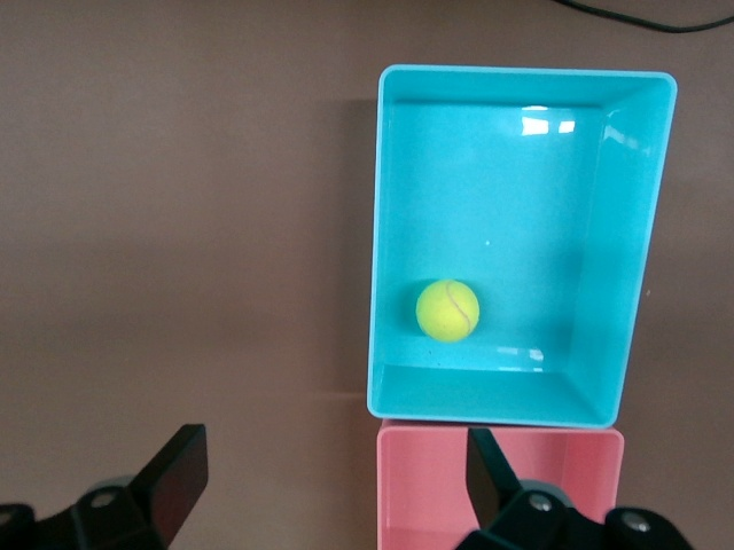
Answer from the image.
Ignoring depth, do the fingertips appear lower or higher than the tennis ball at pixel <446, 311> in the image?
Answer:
In the image, the fingertips appear lower than the tennis ball at pixel <446, 311>.
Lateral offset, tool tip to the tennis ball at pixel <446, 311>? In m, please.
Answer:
0.090 m right or so.
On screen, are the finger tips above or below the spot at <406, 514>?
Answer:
The finger tips appear above the spot at <406, 514> in the image.
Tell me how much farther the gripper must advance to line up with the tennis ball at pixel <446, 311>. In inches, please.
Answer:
About 11.0 in, forward only.
